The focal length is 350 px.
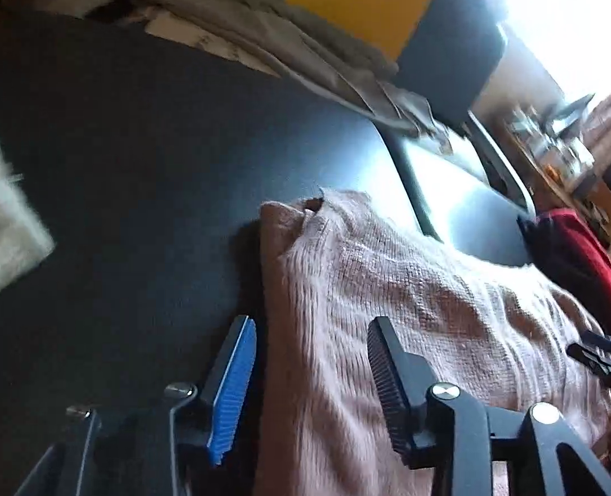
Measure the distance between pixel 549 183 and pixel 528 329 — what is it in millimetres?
1231

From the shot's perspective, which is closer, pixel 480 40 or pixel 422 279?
pixel 422 279

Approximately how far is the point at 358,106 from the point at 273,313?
0.651 m

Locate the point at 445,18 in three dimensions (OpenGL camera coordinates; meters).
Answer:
(0.422, 0.684, -0.814)

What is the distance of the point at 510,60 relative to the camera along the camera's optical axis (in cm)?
112.6

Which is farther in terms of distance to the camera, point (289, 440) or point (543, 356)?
point (543, 356)

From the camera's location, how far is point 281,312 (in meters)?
0.166

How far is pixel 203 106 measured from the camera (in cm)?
30.1

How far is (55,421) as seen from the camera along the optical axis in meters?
0.111

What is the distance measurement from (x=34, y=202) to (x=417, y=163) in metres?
0.462

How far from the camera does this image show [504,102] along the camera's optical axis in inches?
50.35

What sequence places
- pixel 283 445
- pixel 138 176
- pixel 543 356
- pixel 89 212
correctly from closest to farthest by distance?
pixel 283 445 → pixel 89 212 → pixel 138 176 → pixel 543 356

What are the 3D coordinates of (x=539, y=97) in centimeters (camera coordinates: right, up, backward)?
(112.4, 71.0, -127.7)

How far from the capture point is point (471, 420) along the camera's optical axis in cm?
6.5

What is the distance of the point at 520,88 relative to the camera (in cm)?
123.4

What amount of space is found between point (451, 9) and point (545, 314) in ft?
3.105

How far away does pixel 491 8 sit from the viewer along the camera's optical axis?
0.807 m

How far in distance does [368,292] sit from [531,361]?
0.172 meters

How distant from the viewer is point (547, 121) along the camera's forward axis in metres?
1.336

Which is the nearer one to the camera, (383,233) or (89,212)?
(89,212)

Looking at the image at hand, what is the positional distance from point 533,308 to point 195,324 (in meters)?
0.321

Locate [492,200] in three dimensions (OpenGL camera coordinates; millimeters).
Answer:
(349, 86, -578)

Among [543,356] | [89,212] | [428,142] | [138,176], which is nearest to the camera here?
[89,212]
